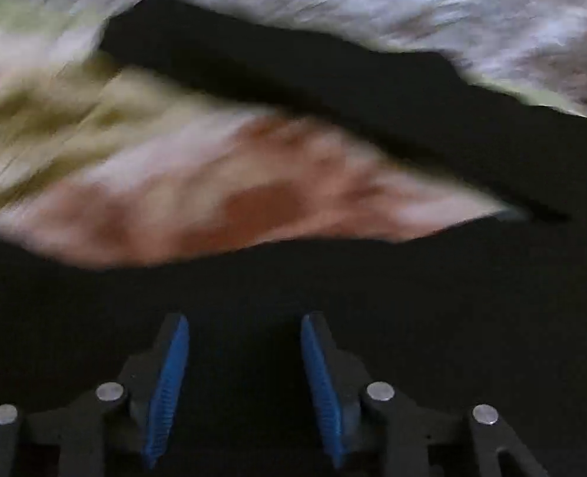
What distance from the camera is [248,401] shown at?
0.348ft

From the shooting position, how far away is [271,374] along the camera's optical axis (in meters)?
0.113

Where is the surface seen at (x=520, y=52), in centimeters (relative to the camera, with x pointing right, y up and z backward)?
(32.8, 24.9, -38.1)

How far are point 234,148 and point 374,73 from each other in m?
0.131

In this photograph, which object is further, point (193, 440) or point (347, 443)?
point (193, 440)

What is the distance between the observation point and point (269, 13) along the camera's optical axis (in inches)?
13.09

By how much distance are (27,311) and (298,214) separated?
125 mm

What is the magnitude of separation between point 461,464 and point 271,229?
0.413 ft

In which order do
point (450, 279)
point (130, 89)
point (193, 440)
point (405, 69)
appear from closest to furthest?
point (193, 440) < point (450, 279) < point (130, 89) < point (405, 69)

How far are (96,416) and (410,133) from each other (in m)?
0.214

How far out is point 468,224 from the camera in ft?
0.618

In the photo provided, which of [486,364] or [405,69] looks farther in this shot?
[405,69]

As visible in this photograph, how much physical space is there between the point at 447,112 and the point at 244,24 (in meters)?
0.171

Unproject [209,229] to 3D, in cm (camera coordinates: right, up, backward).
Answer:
(-3.9, 0.4, -16.7)

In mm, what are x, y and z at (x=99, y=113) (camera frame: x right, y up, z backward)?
(-109, 72, -176)

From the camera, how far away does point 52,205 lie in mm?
139

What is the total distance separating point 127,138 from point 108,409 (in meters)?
0.160

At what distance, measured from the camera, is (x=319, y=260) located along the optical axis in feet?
0.493

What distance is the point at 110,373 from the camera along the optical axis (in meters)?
0.099

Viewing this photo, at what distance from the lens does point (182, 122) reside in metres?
0.211

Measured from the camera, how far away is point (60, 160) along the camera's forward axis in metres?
0.151

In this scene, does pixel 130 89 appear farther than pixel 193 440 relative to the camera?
Yes

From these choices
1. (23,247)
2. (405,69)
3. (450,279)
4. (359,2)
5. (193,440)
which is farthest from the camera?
(359,2)
